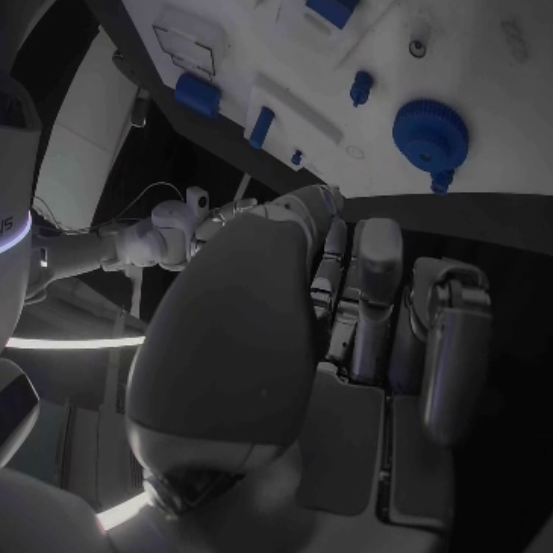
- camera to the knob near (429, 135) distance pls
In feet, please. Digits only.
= 0.3
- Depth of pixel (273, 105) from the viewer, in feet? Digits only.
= 0.6
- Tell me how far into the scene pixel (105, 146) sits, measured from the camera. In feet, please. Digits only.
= 4.1
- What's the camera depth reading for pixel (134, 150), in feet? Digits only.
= 4.5
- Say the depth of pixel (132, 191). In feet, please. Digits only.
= 4.7
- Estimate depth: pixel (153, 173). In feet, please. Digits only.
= 4.6
